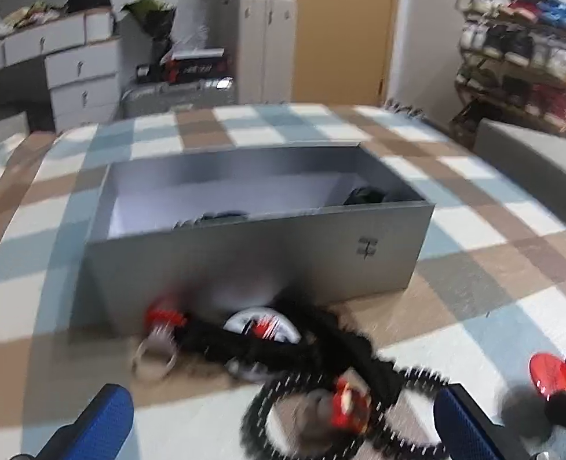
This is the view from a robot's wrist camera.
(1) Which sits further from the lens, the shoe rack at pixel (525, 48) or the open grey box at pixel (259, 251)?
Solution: the shoe rack
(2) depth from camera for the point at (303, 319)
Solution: about 18.0 centimeters
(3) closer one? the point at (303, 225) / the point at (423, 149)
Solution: the point at (303, 225)
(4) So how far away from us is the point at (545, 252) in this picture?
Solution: about 28.1 centimeters
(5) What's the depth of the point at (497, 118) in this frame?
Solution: about 146.2 centimeters
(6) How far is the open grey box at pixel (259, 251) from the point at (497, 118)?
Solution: about 176.2 centimeters
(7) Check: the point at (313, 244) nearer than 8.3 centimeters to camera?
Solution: no
